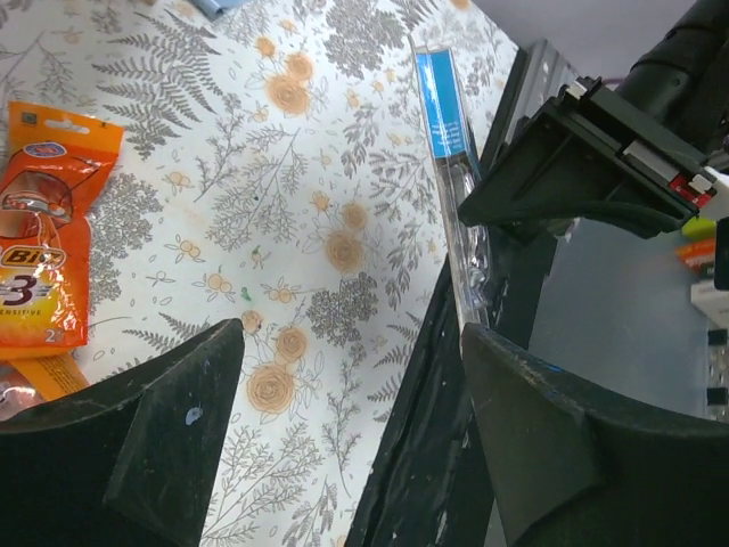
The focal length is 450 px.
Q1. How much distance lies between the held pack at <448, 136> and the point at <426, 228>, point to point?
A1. About 23.3 cm, straight-line.

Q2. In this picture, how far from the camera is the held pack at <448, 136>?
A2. Around 26.8 cm.

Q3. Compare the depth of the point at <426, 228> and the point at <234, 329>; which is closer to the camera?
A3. The point at <234, 329> is in front.

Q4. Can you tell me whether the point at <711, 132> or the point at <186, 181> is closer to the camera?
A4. The point at <711, 132> is closer to the camera.

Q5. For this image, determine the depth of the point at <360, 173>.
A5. The depth is 47.2 cm.

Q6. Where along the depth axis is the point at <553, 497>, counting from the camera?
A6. It's about 8.2 cm away.

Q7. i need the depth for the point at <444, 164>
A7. About 27.2 cm.

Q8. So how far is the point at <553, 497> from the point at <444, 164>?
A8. It comes to 22.0 cm.

